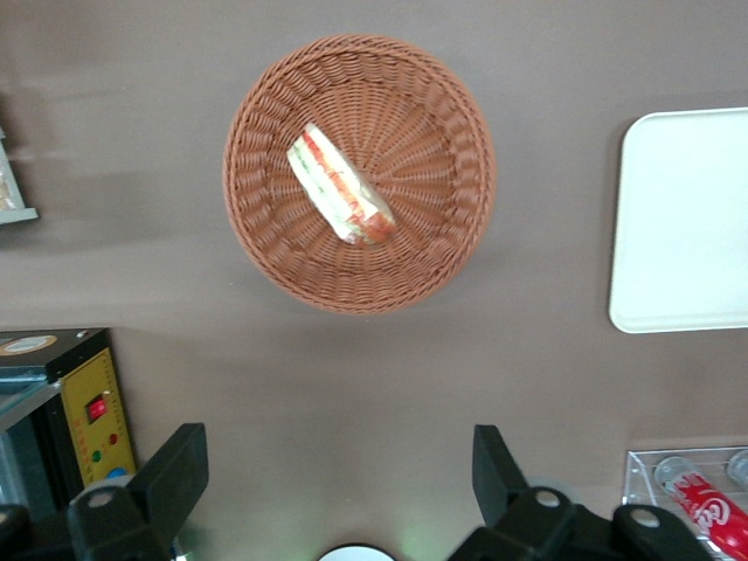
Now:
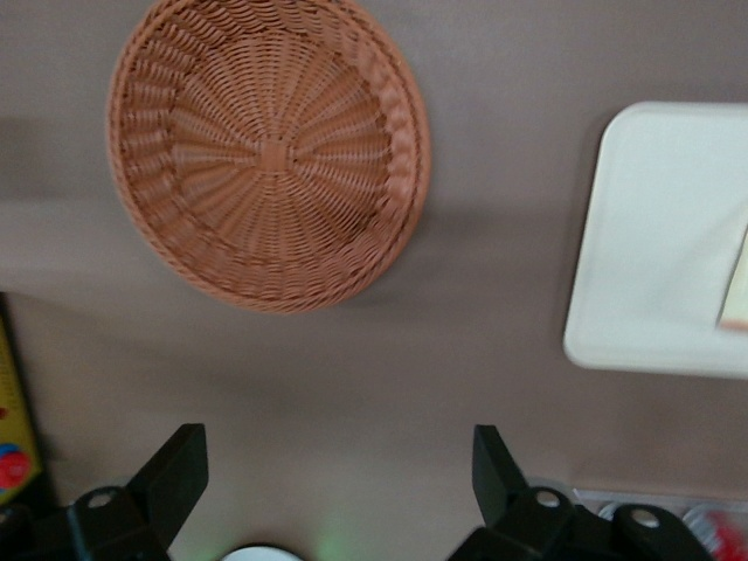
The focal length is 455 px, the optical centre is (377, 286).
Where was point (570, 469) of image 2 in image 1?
[626, 431]
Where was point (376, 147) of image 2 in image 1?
[443, 167]
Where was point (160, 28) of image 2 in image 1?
[271, 87]
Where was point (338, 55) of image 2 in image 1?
[408, 96]
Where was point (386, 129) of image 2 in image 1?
[450, 151]
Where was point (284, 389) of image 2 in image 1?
[368, 389]
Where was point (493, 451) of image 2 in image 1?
on the gripper
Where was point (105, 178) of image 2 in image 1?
[207, 215]
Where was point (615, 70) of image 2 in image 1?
[627, 90]
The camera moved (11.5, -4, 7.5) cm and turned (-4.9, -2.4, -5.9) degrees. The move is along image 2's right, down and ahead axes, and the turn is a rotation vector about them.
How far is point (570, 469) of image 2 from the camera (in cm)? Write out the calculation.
Match in image 1: (626, 431)
Lens distortion: small
With the camera's turn undone = (626, 431) rotated by (4.9, 2.4, 5.9) degrees = (630, 418)
Parallax in x = 630 - 570 = 60 px
Pixels from centre = 630 - 377 = 253 px
Depth = (focal length * move right - pixels from centre * move ahead) / parallax = (455 * 11.5 - 253 * 7.5) / 60 = (5232.5 - 1897.5) / 60 = 3335 / 60 = 55.6 cm
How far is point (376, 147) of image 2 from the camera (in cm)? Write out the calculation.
Match in image 1: (443, 167)
Lens distortion: small
With the camera's turn undone = (443, 167) rotated by (4.9, 2.4, 5.9) degrees = (479, 132)
Parallax in x = 479 - 376 = 103 px
Pixels from centre = 479 - 377 = 102 px
Depth = (focal length * move right - pixels from centre * move ahead) / parallax = (455 * 11.5 - 102 * 7.5) / 103 = (5232.5 - 765) / 103 = 4467.5 / 103 = 43.4 cm
